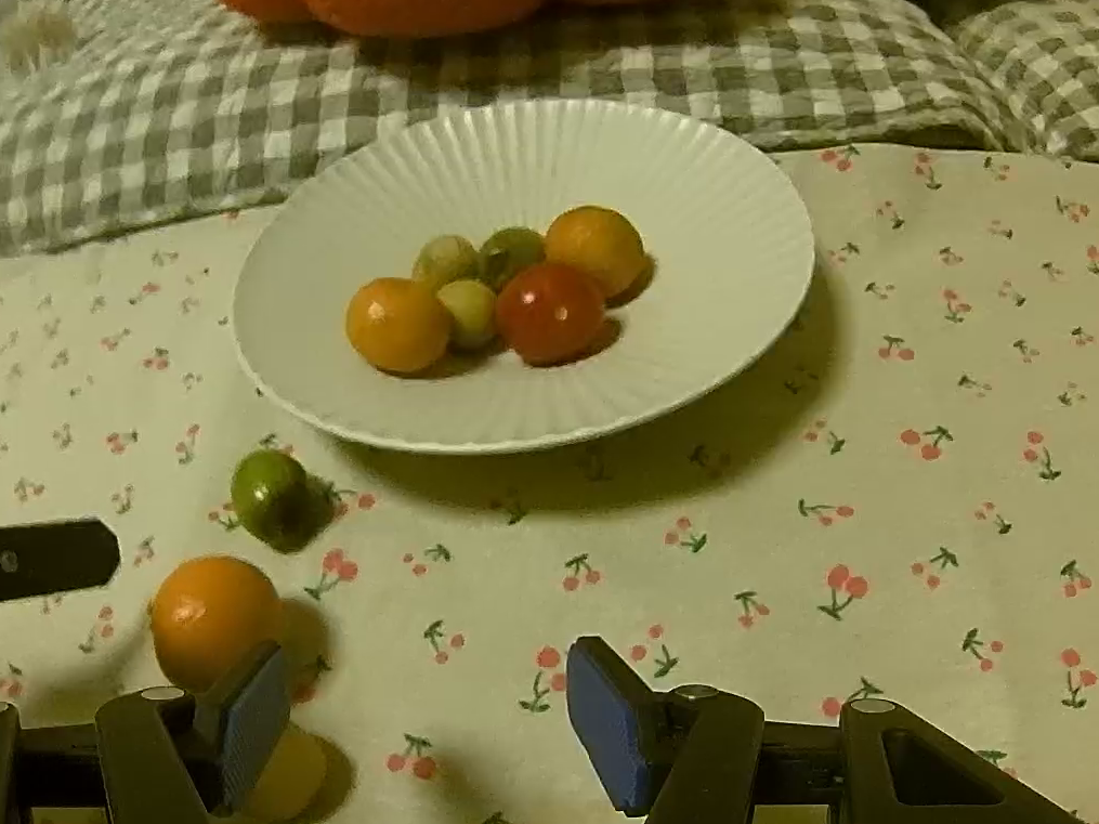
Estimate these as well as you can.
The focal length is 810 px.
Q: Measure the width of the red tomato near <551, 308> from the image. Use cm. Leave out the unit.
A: 3.5
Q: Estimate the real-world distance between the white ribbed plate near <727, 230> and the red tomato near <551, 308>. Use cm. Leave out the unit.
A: 8.0
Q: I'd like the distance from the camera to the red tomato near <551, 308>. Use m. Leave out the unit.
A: 0.259
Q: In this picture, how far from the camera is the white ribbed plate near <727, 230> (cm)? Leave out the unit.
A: 27.6
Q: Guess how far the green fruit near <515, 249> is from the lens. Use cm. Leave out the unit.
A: 28.7
